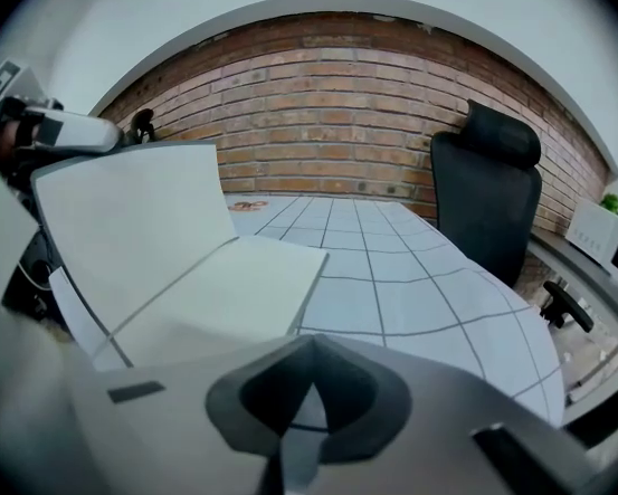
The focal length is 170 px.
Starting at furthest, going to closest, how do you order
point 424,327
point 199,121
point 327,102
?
point 199,121
point 327,102
point 424,327

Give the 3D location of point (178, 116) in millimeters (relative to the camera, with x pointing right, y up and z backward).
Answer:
(-580, 581, -528)

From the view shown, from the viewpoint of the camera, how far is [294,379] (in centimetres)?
8.1

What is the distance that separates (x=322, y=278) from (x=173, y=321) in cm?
15.1

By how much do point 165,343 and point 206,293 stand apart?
6.2 centimetres

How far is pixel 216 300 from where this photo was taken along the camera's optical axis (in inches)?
5.66

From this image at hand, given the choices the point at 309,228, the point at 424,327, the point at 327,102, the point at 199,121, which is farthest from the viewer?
the point at 199,121

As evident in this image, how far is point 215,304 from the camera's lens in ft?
0.456

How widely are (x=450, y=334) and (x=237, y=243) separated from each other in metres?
0.278

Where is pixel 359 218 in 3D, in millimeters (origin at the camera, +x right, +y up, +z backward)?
(112, 65, -363)

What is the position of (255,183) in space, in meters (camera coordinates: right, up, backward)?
(-0.213, 0.253, -0.632)

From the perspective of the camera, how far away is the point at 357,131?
0.492 meters

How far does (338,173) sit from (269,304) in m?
0.548

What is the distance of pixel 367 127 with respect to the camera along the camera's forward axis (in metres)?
0.484

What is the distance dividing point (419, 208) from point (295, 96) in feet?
1.984

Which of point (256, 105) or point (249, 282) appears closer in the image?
point (249, 282)

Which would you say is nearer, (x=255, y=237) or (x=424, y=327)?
(x=424, y=327)

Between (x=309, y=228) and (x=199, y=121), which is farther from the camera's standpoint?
(x=199, y=121)

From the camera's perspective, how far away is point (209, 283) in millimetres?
165

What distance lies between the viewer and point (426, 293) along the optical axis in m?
0.145

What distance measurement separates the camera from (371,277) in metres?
0.182

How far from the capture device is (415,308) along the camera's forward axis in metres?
0.134

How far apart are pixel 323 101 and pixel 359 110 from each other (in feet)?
0.403
